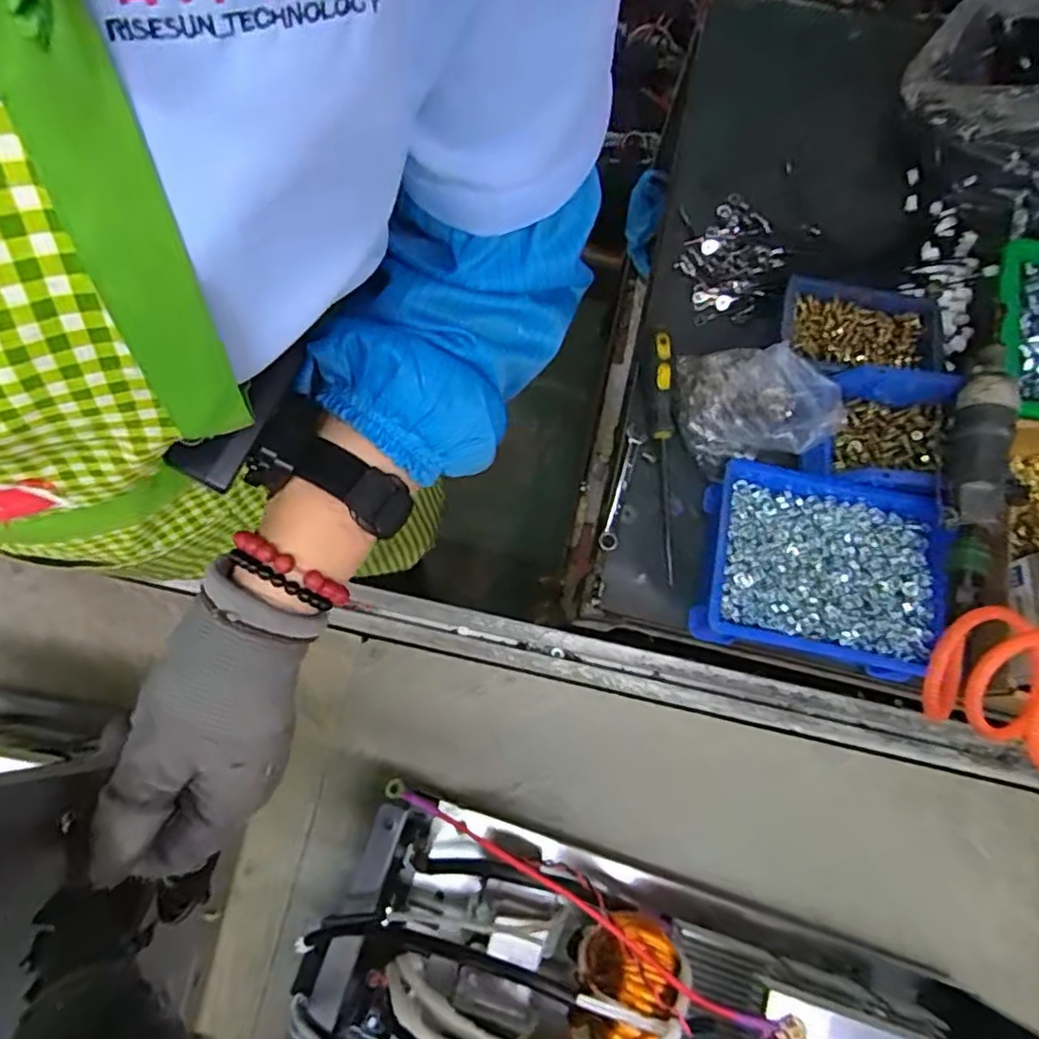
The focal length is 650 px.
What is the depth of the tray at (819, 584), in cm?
55.4
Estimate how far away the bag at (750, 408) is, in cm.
57.9
